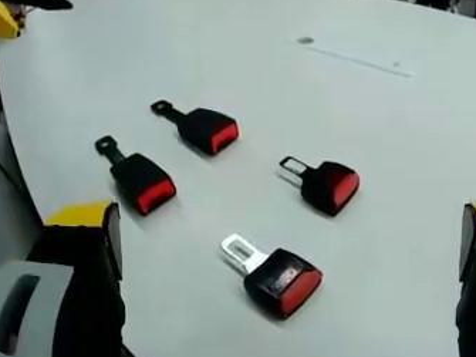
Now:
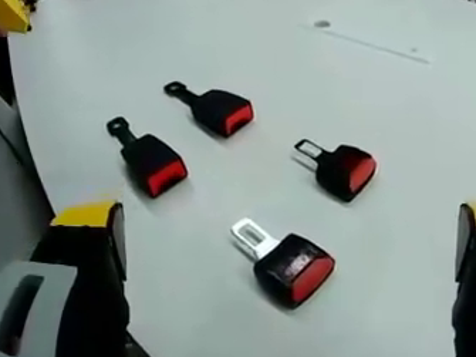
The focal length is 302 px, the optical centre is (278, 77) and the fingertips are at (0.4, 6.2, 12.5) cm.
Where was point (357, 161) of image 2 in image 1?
[341, 176]
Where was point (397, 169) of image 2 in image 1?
[380, 182]
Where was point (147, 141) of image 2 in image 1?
[135, 160]
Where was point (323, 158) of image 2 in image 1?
[307, 174]
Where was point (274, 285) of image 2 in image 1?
[264, 298]
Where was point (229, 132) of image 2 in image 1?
[215, 151]
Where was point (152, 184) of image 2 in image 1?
[142, 202]
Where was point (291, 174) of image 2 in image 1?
[277, 190]
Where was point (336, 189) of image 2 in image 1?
[321, 205]
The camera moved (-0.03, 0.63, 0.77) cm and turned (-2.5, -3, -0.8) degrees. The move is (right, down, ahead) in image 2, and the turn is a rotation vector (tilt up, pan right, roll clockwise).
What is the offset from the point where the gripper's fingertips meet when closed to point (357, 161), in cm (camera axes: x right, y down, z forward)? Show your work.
Same point in image 1: (341, 176)
Lens distortion: small
With the camera's turn undone = (341, 176) rotated by (2.5, 3, 0.8) degrees = (355, 164)
Shift in y = 164 - 161 = 3 px, too small to triangulate
Depth by eye: about 28.4 cm
Right of the camera: about 7.8 cm
Down from the camera: about 8.4 cm
Offset = (right, down, depth) - fingertips = (7.8, 8.4, 28.4) - (0.4, 6.2, 12.5) = (7.4, 2.2, 15.9) cm
If I closed now, would that point be between the fingertips? no
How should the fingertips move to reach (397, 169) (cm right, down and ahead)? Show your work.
Same point in image 1: (380, 182)
Lens distortion: too large to triangulate
Depth by eye: about 31.1 cm
Right of the camera: about 13.4 cm
Down from the camera: about 10.5 cm
Offset = (right, down, depth) - fingertips = (13.4, 10.5, 31.1) - (0.4, 6.2, 12.5) = (13.0, 4.3, 18.6) cm
If I closed now, would that point be between the fingertips? no
